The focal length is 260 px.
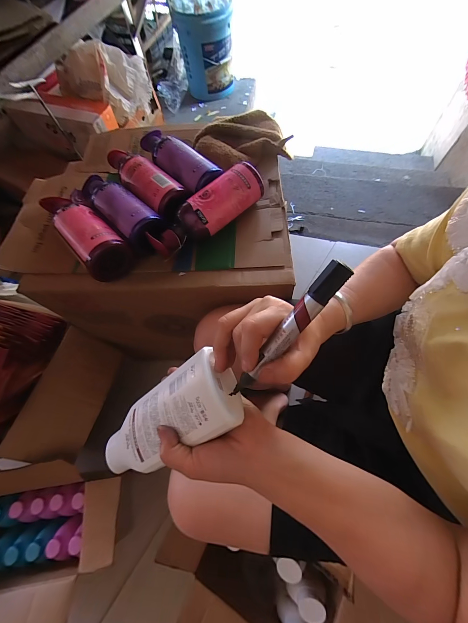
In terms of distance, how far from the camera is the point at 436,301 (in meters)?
0.253

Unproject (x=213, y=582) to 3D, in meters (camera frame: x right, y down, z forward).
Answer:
(-0.037, 0.516, 0.552)

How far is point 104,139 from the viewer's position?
1.958ft

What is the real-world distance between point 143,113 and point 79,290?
0.846m

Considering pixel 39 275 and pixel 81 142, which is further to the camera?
pixel 81 142

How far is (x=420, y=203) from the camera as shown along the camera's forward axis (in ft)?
3.551

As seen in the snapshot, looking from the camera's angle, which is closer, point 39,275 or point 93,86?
point 39,275

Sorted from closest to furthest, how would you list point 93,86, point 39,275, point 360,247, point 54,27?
point 54,27 → point 39,275 → point 93,86 → point 360,247

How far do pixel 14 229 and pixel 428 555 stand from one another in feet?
2.450

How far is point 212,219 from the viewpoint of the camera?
44.4cm

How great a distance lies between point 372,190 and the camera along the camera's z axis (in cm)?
113.2

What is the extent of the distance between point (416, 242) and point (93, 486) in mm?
755

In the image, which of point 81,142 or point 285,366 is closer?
point 285,366

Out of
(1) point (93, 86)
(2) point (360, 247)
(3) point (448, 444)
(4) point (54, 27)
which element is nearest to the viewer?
(3) point (448, 444)

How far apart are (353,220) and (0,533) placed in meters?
1.435

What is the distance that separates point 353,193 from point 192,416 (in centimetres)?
122.6

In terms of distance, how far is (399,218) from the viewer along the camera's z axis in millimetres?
1061

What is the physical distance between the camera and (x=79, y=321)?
0.585m

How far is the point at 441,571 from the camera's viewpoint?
0.742ft

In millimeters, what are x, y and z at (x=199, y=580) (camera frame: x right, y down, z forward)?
(-65, 506, 545)

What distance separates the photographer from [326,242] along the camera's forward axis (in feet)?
3.361

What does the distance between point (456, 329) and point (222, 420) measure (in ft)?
0.735

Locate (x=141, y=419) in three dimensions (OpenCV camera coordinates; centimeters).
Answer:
(-10.3, 11.8, 30.6)
